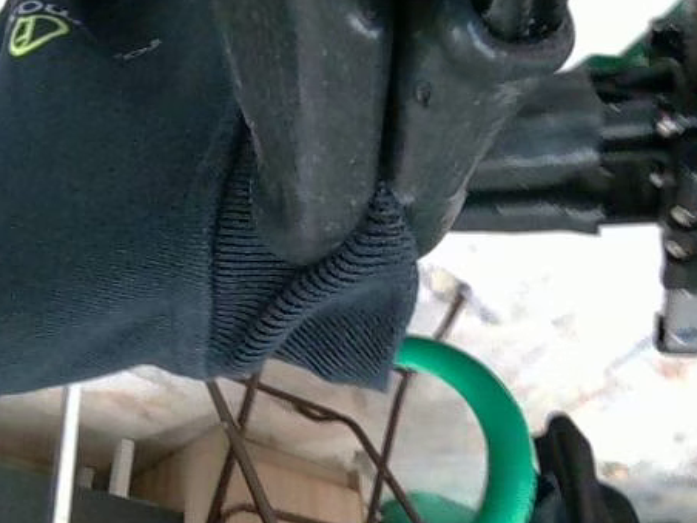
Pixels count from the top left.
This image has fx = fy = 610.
- true distance the surface at x=330, y=6 to the surface at x=367, y=253 (inches): 1.3
- the surface at x=235, y=213 camera range (inches): 3.7
- camera range to the surface at x=94, y=272 (inches): 4.2
- the surface at x=94, y=190 distance from lens (inches): 4.5
- farther item, the surface at x=216, y=153 vs the surface at x=447, y=136: surface at x=216, y=153
- lens-to-surface at x=330, y=6 distance (inches): 2.2
